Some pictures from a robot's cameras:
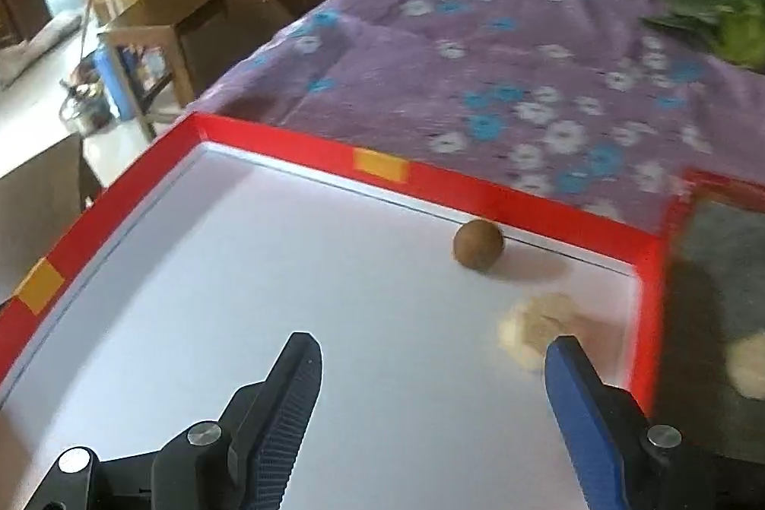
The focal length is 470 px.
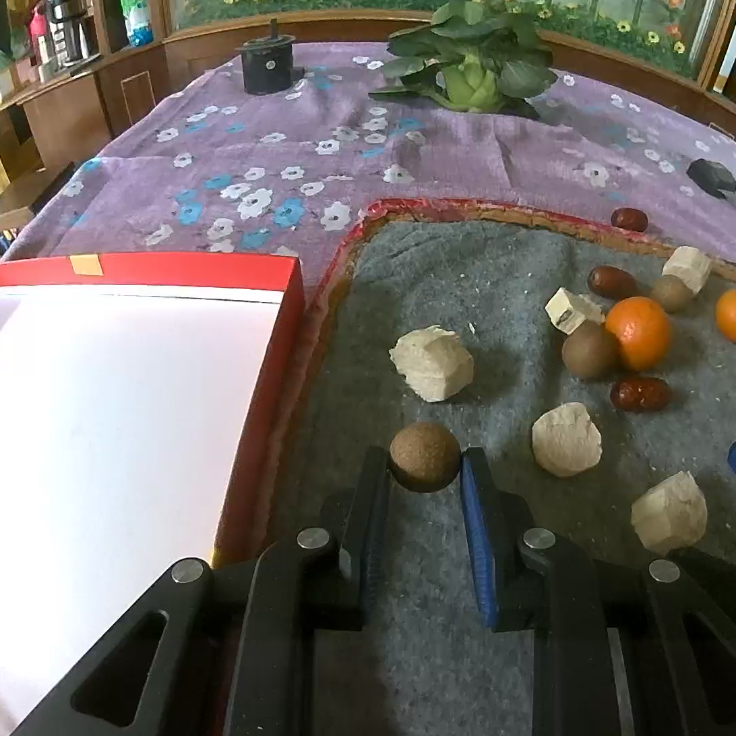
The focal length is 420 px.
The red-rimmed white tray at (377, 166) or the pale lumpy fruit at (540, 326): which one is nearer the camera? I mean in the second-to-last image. The pale lumpy fruit
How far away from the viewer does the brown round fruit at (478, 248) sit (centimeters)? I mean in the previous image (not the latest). 19.6 cm
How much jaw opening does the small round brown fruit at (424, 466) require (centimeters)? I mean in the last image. 2.0 cm
